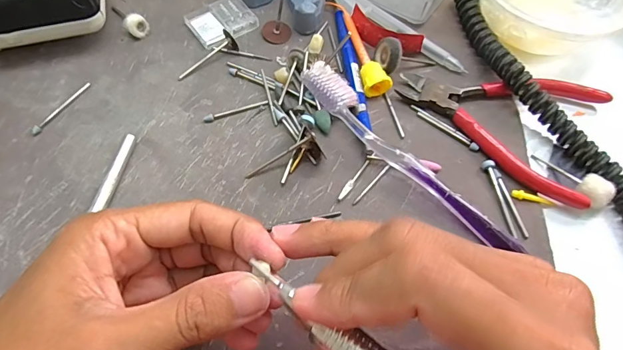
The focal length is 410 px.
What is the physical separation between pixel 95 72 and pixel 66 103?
0.095 feet

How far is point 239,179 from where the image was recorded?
238 mm

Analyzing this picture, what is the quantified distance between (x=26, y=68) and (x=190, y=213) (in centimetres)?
19.9

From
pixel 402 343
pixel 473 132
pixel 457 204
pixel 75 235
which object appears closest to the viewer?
pixel 402 343

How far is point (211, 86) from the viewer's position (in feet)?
0.875

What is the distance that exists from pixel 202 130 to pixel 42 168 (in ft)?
0.311

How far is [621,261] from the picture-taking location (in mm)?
230

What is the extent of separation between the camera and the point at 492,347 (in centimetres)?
10.7

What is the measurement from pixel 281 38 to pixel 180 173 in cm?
12.5

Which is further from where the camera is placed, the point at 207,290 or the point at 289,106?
the point at 289,106

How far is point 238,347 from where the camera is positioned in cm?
16.2

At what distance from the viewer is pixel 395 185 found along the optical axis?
0.241 metres

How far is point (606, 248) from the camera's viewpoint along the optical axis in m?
0.233

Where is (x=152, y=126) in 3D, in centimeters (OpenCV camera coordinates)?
(-10.1, -3.1, 25.0)

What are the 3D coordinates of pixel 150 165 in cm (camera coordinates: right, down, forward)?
(-9.6, -0.6, 23.8)

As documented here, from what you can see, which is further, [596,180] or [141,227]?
[596,180]

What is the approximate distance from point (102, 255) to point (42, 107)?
6.15 inches

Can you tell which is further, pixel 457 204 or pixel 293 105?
pixel 293 105

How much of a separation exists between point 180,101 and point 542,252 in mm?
231

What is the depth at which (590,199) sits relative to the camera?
0.762 ft

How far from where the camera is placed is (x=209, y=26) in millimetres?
287

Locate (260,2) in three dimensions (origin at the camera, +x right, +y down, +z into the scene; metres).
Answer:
(-0.039, -0.132, 0.301)

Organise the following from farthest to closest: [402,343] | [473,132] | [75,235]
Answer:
1. [473,132]
2. [75,235]
3. [402,343]
